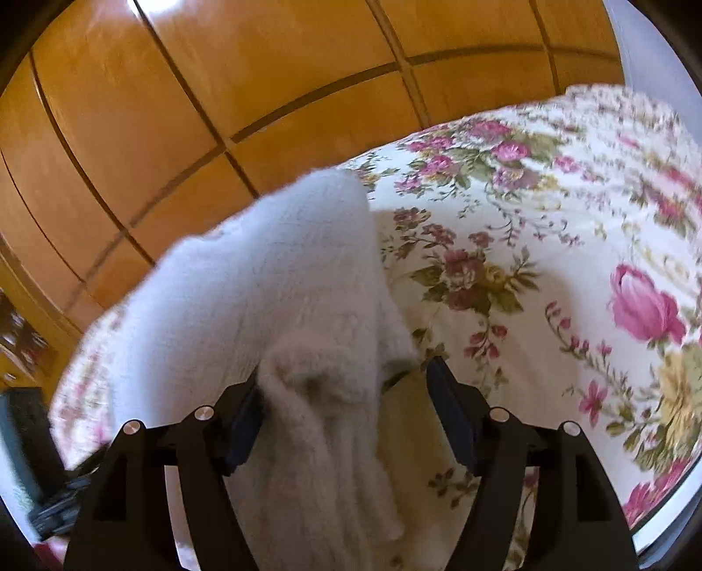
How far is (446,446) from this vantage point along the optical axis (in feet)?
0.331

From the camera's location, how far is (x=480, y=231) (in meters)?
0.184

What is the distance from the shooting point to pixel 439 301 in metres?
0.155

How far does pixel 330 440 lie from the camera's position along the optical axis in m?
0.098

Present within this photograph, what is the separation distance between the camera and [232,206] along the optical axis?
54.8 cm

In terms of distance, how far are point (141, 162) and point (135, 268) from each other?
0.339 m

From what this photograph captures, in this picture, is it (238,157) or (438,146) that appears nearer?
(438,146)

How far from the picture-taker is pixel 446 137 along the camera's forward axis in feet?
1.087

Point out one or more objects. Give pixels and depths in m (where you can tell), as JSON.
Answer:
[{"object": "garment", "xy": [272, 281]}, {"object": "bare bedspread", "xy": [549, 246], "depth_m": 0.146}]

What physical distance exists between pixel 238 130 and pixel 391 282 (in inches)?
18.74

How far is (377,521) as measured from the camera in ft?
0.277

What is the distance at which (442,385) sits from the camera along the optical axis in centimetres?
9.3

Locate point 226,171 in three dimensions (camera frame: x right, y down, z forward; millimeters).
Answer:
(-264, -261, 490)

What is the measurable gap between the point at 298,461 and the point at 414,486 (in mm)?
52

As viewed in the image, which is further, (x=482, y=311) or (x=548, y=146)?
(x=548, y=146)

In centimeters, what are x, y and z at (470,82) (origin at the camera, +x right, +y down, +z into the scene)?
(24.6, -43.2, 38.3)

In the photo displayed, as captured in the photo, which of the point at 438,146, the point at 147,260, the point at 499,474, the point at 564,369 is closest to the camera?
the point at 499,474

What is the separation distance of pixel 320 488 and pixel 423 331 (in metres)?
0.096
